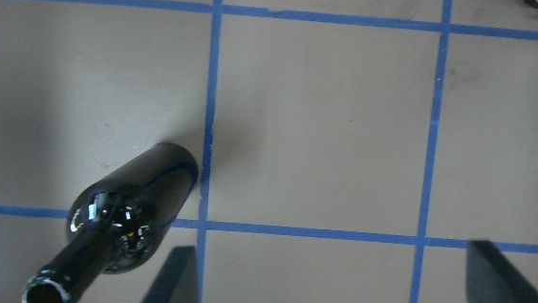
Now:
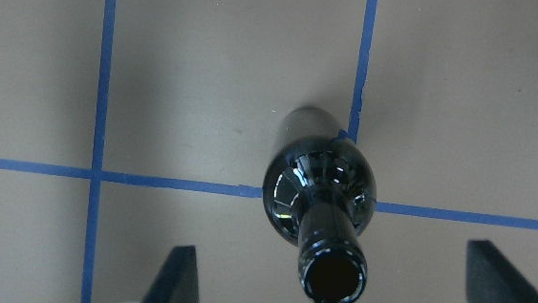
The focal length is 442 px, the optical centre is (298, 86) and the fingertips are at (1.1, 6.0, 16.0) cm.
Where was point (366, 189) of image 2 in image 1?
[151, 222]
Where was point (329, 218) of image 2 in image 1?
[77, 252]
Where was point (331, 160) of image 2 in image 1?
[123, 199]
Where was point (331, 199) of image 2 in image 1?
[107, 231]
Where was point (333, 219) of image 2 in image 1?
[79, 253]
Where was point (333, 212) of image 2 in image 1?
[89, 245]
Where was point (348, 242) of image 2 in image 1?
[64, 274]
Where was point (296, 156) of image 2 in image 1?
[98, 192]
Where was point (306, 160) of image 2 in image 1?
[103, 197]
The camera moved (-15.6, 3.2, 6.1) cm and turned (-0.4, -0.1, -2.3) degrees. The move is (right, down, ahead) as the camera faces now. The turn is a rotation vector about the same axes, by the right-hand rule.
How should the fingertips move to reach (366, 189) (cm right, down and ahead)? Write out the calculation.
Match in image 1: (151, 222)
Lens distortion: small
Without the rotation = (151, 222) rotated by (0.4, 0.1, 2.3) degrees = (147, 213)
Shift in x = 147 - 366 = -219 px
Pixels from centre = 147 - 298 = -151 px
Depth = (focal length × move right - pixels from centre × move ahead) / shift = (442 × (-15.6) - (-151) × 6.1) / (-219) = (-6895.2 - (-921.1)) / (-219) = -5974.1 / (-219) = 27.3 cm
Right of the camera = (x - centre x) × depth / focal length = (366 - 298) × 27.3 / 442 = 4.2 cm
Down from the camera = (y - centre y) × depth / focal length = (189 - 86) × 27.3 / 442 = 6.4 cm
Offset = (right, down, depth) - fingertips = (4.2, 6.4, 27.3) - (1.1, 6.0, 16.0) = (3.1, 0.4, 11.3) cm
Is that point where the fingertips would close? no
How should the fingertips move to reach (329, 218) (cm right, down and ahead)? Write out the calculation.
Match in image 1: (77, 252)
Lens distortion: small
Without the rotation = (77, 252) rotated by (0.4, 0.1, 2.3) degrees = (72, 239)
Shift in x = 72 - 329 = -257 px
Pixels from centre = 72 - 298 = -226 px
Depth = (focal length × move right - pixels from centre × move ahead) / shift = (442 × (-15.6) - (-226) × 6.1) / (-257) = (-6895.2 - (-1378.6)) / (-257) = -5516.6 / (-257) = 21.5 cm
Right of the camera = (x - centre x) × depth / focal length = (329 - 298) × 21.5 / 442 = 1.5 cm
Down from the camera = (y - centre y) × depth / focal length = (218 - 86) × 21.5 / 442 = 6.4 cm
Offset = (right, down, depth) - fingertips = (1.5, 6.4, 21.5) - (1.1, 6.0, 16.0) = (0.4, 0.4, 5.5) cm
Is that point where the fingertips would close? no
